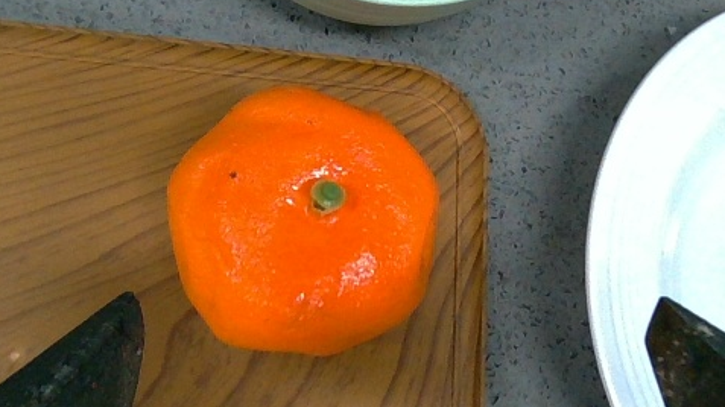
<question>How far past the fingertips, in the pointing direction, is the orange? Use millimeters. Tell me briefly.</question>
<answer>For the fingertips to be even with the orange, the arm must advance 41 mm.</answer>
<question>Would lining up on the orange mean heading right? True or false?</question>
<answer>false</answer>
